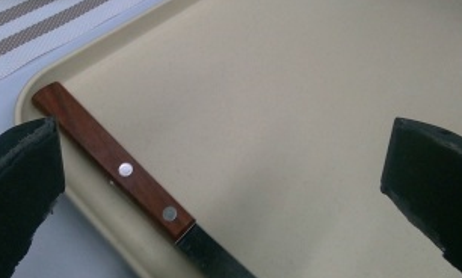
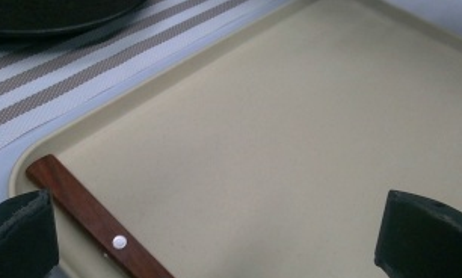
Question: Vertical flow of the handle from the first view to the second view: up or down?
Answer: down

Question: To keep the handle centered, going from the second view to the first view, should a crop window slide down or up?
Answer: up

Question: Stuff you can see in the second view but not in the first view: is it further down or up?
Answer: up

